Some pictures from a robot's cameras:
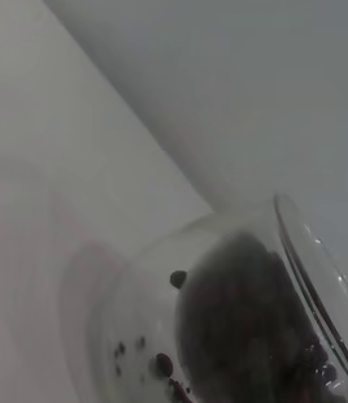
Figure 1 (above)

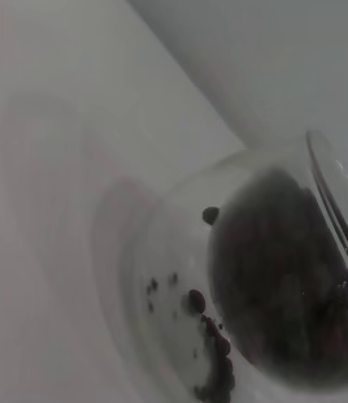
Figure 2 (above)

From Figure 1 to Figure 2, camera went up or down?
down

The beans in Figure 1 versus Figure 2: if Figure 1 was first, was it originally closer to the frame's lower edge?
yes

